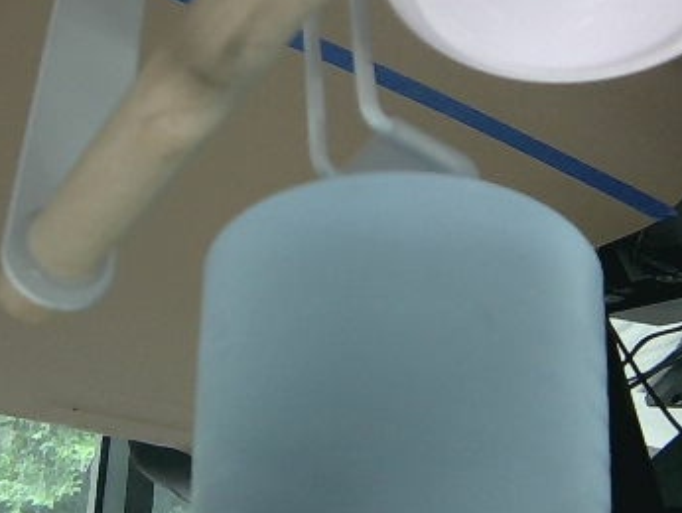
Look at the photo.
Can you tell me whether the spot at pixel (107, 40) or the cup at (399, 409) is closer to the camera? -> The cup at (399, 409), it seems.
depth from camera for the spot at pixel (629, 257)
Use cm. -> 60.3 centimetres, roughly.
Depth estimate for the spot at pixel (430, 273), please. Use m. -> 0.114 metres or so.
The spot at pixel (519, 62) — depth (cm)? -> Estimated at 14.7 centimetres.
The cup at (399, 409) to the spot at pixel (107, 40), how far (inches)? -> Roughly 4.7 inches.
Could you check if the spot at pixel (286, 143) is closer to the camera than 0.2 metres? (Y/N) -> N
